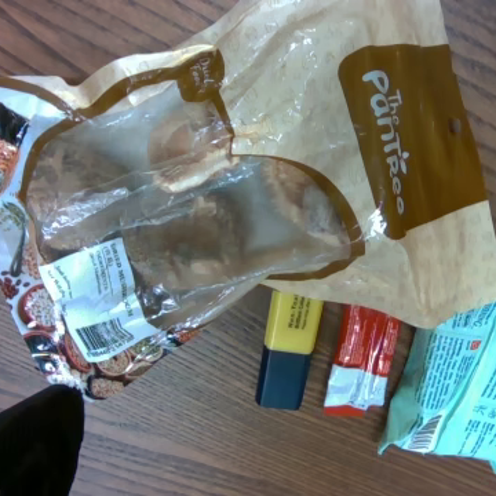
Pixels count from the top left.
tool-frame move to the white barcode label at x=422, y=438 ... Right 64 millimetres, then down 119 millimetres, then forward 100 millimetres.
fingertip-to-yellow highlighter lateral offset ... Left 4 millimetres.
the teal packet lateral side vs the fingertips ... Right.
